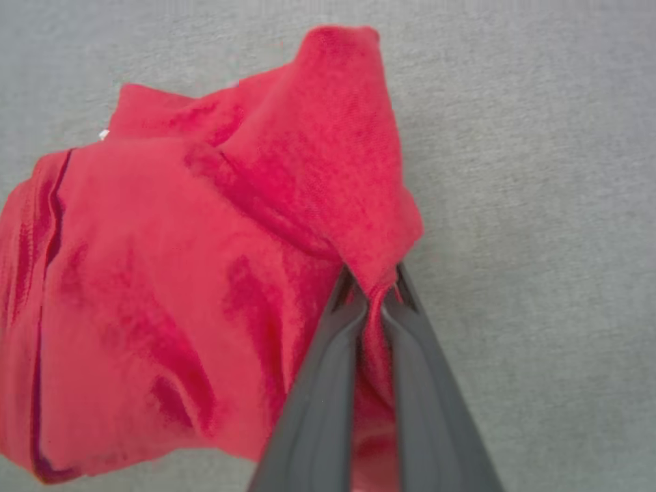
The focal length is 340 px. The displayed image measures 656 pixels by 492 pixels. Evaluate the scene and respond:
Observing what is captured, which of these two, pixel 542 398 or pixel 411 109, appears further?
pixel 411 109

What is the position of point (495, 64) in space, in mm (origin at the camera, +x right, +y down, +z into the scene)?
(91, -99, 169)

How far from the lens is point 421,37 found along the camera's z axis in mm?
182

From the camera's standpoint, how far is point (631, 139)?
14.6cm

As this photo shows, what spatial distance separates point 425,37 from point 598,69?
0.10 m

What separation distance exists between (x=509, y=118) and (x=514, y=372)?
0.416 ft

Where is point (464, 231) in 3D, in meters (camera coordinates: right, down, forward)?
(0.067, -0.007, 0.157)

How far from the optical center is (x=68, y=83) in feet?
0.76

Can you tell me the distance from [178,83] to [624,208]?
0.26 metres

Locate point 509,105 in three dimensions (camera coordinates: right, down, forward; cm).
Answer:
(9.5, -7.4, 16.3)

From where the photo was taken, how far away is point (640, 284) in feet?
0.45

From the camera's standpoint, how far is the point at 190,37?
21.7 centimetres

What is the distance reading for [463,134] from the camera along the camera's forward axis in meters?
0.17

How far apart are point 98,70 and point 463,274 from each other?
0.26 metres

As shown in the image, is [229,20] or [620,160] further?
[229,20]

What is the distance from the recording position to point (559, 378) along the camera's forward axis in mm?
139

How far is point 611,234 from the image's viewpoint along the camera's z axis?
0.14m

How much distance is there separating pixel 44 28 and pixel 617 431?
0.43 meters

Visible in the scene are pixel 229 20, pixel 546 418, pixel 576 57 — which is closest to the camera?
pixel 546 418

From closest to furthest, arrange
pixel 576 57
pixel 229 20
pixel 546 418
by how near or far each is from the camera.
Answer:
1. pixel 546 418
2. pixel 576 57
3. pixel 229 20

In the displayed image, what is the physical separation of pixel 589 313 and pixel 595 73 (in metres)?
0.13

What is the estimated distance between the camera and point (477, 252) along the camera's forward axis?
15.4 cm
